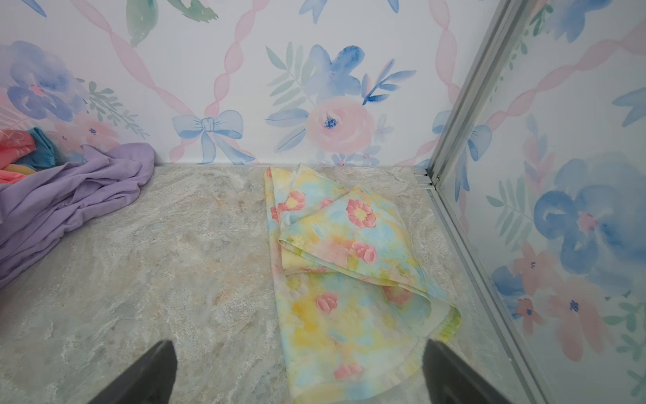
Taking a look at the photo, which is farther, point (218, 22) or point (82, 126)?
point (82, 126)

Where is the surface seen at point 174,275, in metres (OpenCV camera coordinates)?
(-0.227, 0.105, 0.383)

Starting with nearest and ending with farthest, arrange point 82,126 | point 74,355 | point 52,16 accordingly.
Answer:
1. point 74,355
2. point 52,16
3. point 82,126

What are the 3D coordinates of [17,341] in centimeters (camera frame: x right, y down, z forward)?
(-38.8, 16.7, 29.9)

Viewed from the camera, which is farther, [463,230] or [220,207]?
[463,230]

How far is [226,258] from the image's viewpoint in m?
0.413

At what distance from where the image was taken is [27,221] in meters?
0.352

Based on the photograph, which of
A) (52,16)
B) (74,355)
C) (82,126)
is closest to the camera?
(74,355)

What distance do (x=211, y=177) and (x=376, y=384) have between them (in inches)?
17.41

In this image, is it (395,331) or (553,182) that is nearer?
(395,331)

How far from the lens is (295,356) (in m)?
0.311

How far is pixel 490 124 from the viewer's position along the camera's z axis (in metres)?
0.503

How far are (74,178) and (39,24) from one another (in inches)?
9.36

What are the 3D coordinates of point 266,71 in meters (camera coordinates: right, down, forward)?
(-0.105, -0.221, 0.475)

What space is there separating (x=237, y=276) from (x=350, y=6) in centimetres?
43.4

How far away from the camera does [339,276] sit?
0.399m

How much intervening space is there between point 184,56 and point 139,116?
0.522ft

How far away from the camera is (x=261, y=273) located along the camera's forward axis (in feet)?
1.322

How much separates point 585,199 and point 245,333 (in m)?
0.455

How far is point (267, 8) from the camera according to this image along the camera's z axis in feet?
1.356

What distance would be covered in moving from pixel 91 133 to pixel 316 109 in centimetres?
46.8

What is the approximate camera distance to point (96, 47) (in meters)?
0.416

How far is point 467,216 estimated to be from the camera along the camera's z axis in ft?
1.840
